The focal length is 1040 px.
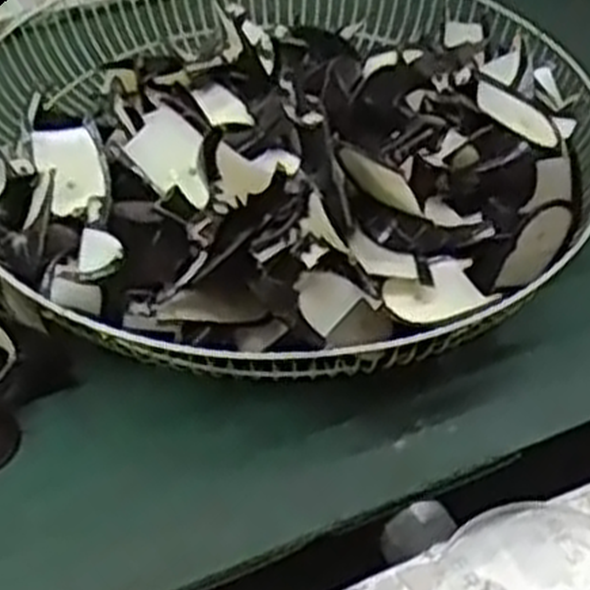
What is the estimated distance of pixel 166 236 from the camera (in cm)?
58.8

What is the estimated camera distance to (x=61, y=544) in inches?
21.89

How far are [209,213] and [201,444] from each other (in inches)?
5.60

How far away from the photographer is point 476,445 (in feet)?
1.965

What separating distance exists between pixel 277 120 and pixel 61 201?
148mm

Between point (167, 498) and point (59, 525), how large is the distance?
0.195ft

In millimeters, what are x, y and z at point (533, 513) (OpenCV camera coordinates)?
(127, 116, 545)

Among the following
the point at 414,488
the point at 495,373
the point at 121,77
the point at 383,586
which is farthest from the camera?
the point at 121,77

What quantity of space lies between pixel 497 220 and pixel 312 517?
0.704 ft

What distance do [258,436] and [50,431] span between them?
0.121m

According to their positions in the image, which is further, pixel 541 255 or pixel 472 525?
pixel 541 255

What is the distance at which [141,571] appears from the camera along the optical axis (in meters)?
0.545

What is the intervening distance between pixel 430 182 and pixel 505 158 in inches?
2.17

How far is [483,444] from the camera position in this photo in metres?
0.598

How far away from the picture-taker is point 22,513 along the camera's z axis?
569 mm

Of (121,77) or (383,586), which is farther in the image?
(121,77)

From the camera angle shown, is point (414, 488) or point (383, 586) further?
point (414, 488)

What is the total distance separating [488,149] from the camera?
0.655 metres

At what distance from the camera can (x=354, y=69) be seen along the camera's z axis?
2.464 ft

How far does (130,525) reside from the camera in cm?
56.7

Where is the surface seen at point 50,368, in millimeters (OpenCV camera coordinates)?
(-147, 44, 637)

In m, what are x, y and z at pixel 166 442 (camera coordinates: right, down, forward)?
(-0.076, 0.087, 0.614)

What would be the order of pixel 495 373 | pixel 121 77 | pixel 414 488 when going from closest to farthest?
pixel 414 488 → pixel 495 373 → pixel 121 77
